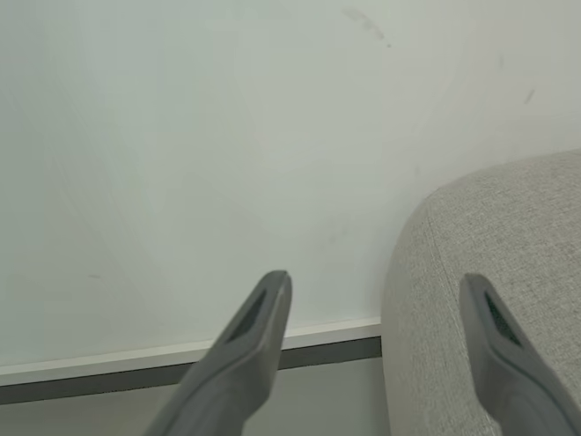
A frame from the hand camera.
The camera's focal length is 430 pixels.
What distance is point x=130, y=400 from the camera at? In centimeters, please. 62.2 cm
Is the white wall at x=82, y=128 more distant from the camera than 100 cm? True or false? False
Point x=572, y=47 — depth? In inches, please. 15.2 in
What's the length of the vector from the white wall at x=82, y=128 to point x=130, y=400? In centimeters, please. 37.2 cm
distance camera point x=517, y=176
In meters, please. 0.282 m
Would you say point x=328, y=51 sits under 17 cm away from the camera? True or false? False
